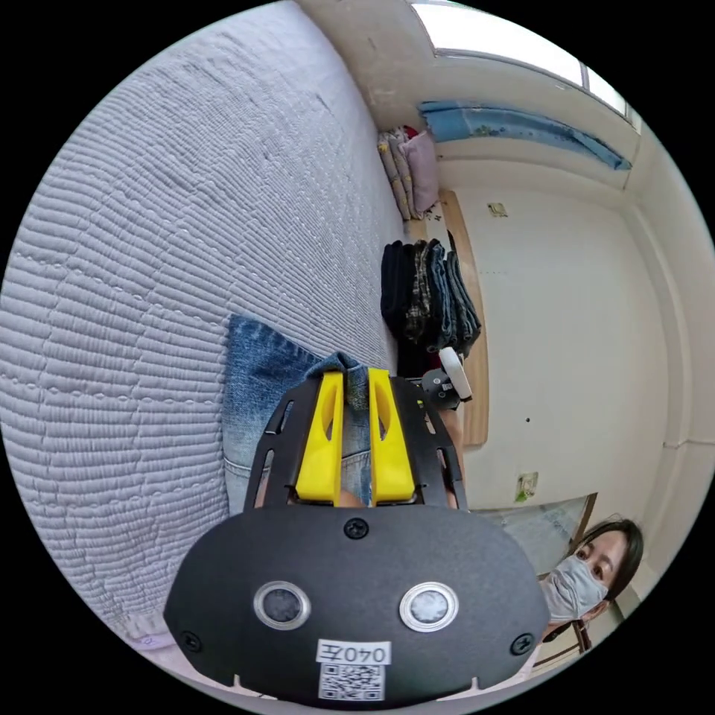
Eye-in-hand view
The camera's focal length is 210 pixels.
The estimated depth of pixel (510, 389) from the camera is 1.195 metres.
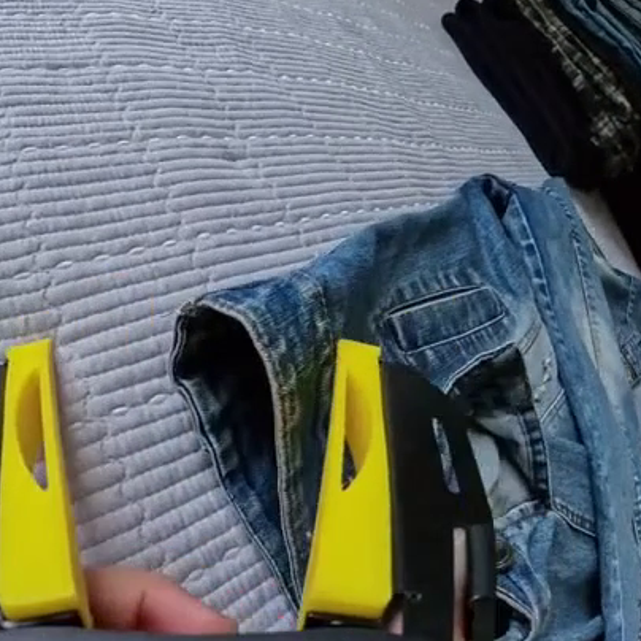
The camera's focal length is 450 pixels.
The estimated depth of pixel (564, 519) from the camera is 0.255 metres.
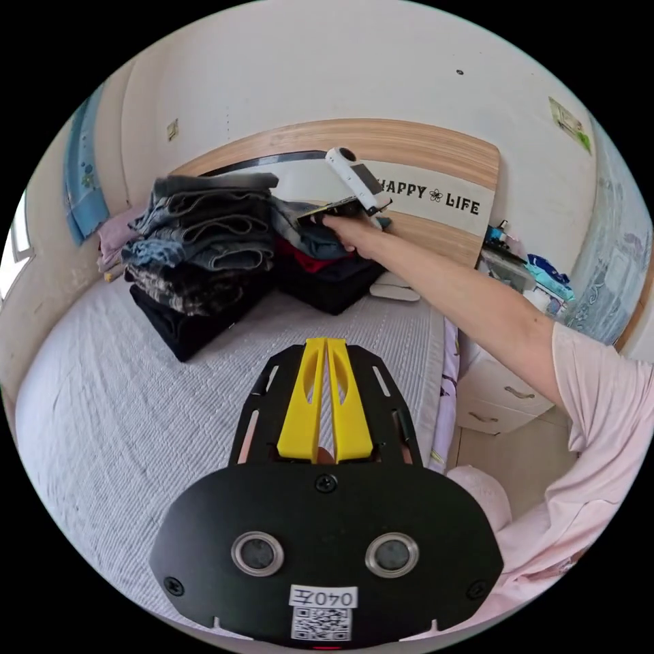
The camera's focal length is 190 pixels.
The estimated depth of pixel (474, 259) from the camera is 0.520 metres.
